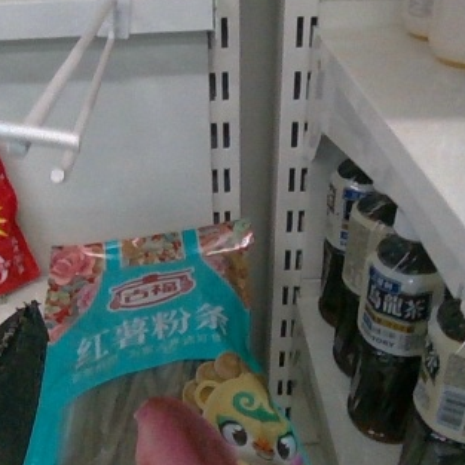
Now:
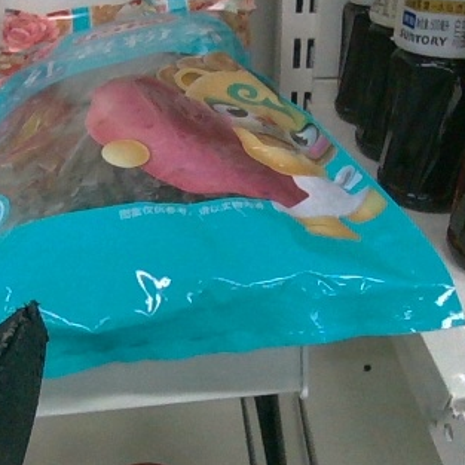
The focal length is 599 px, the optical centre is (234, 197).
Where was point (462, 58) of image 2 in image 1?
[406, 356]
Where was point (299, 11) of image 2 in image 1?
[289, 229]
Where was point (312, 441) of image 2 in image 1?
out of view
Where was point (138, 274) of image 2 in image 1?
out of view
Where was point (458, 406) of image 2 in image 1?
out of view
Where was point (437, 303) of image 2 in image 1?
out of view
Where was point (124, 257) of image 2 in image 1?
out of view
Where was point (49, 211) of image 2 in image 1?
out of view
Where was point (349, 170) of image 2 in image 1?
out of view
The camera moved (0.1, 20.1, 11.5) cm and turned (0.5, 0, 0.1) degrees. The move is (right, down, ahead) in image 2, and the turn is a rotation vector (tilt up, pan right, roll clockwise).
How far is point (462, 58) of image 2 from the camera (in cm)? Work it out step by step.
Match in image 1: (406, 356)
Lens distortion: small
Corrected for the turn = (406, 356) rotated by (-0.5, 0, -0.1) degrees = (407, 361)
Disparity in y = 361 - 58 = 303 px
Pixels from centre = 361 - 197 = 164 px
Depth = (focal length × move down - pixels from centre × move ahead) / disparity = (599 × 20.1 - 164 × 11.5) / 303 = (12039.9 - 1886) / 303 = 10153.9 / 303 = 33.5 cm
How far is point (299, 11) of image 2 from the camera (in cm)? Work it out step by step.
Match in image 1: (289, 229)
Lens distortion: small
Corrected for the turn = (289, 229) rotated by (-0.5, 0, -0.1) degrees = (289, 234)
Disparity in y = 234 - 11 = 223 px
Pixels from centre = 234 - 197 = 37 px
Depth = (focal length × move down - pixels from centre × move ahead) / disparity = (599 × 20.1 - 37 × 11.5) / 223 = (12039.9 - 425.5) / 223 = 11614.4 / 223 = 52.1 cm
